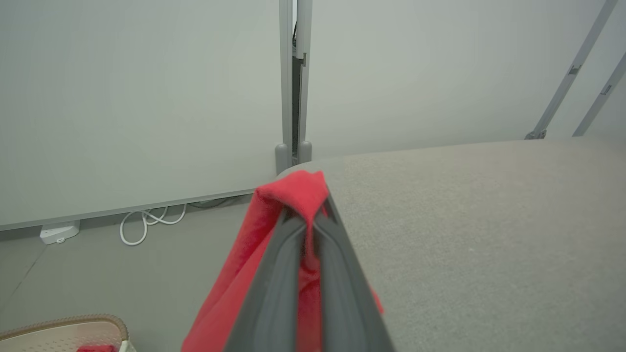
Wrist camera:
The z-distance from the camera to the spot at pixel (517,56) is 754 mm.
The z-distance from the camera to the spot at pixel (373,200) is 358 mm.
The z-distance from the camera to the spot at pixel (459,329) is 215 mm.
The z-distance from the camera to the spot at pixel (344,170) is 434 mm.
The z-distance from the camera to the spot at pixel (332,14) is 565 mm.
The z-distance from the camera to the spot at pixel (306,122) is 723 mm.
